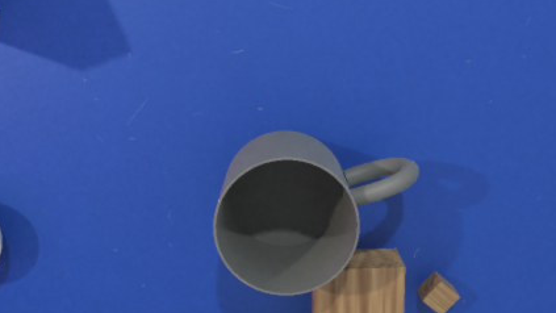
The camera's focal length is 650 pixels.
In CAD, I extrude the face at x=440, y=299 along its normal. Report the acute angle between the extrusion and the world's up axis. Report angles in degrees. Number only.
0

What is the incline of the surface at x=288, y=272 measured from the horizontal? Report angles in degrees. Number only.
90

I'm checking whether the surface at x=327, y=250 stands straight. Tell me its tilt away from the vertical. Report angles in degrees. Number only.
0

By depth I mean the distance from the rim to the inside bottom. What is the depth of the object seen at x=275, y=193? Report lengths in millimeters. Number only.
67

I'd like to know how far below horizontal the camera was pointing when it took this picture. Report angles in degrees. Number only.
77

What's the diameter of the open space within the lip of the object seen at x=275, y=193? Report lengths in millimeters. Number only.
71

